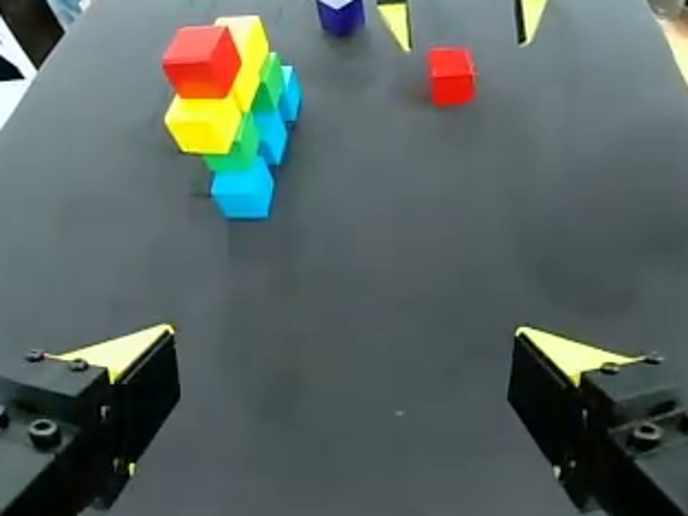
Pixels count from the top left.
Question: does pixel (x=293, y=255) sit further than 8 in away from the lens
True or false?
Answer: true

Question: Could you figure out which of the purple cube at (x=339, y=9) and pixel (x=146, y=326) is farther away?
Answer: purple cube at (x=339, y=9)

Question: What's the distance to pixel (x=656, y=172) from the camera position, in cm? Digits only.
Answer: 27.5

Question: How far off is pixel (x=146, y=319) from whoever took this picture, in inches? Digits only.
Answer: 11.1

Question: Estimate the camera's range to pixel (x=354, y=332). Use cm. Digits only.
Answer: 26.3

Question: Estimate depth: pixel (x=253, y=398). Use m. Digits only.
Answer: 0.253

